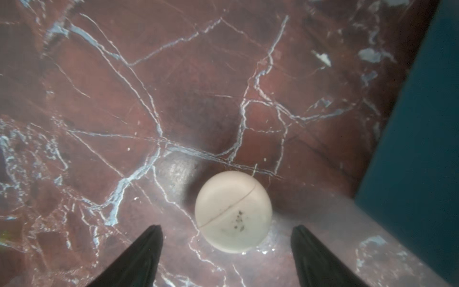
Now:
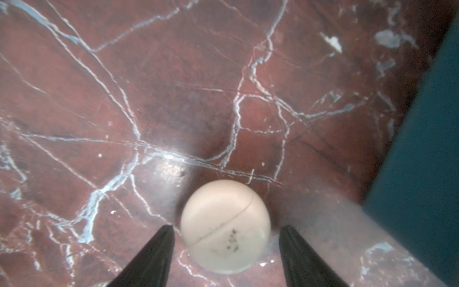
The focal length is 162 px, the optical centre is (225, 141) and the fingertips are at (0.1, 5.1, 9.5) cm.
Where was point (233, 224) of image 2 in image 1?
[239, 206]
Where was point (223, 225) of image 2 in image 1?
[231, 207]
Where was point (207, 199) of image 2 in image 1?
[217, 187]
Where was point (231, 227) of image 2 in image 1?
[237, 209]
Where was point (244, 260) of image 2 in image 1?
[248, 241]
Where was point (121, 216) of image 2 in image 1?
[142, 202]
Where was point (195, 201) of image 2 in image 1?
[207, 189]
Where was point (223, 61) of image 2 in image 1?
[232, 73]
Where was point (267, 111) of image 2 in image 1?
[268, 114]
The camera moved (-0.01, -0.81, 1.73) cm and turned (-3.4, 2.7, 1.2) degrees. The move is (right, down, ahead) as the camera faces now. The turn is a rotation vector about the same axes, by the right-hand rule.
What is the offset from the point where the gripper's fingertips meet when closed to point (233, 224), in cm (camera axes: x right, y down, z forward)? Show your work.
In image 1: (239, 206)
Lens distortion: small
Corrected for the turn = (239, 206) rotated by (3.4, -2.7, -1.2) degrees = (232, 195)
Disparity in y = 195 − 224 = -29 px
Pixels from centre = 195 − 141 = 54 px
Depth = (focal length × move down − pixels from centre × move ahead) ÷ disparity = (162 × (-0.81) − 54 × 1.73) ÷ (-29) = (-131.22 − 93.42) ÷ (-29) = -224.64 ÷ (-29) = 7.7 cm
Right of the camera ≈ 0.4 cm
Down from the camera ≈ 3.7 cm
Offset = (right, down, depth) − fingertips = (0.4, 3.7, 7.7) − (0.1, 5.1, 9.5) = (0.3, -1.4, -1.8) cm
Between the fingers? no
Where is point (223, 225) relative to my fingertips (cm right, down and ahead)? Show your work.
In image 1: (231, 207)
Lens distortion: small
Corrected for the turn = (231, 207) rotated by (3.4, -2.7, -1.2) degrees = (225, 196)
Disparity in y = 196 − 225 = -29 px
Pixels from centre = 196 − 141 = 55 px
Depth = (focal length × move down − pixels from centre × move ahead) ÷ disparity = (162 × (-0.81) − 55 × 1.73) ÷ (-29) = (-131.22 − 95.15) ÷ (-29) = -226.37 ÷ (-29) = 7.8 cm
Right of the camera ≈ -0.1 cm
Down from the camera ≈ 3.8 cm
Offset = (right, down, depth) − fingertips = (-0.1, 3.8, 7.8) − (0.1, 5.1, 9.5) = (-0.2, -1.3, -1.7) cm
Between the fingers? no
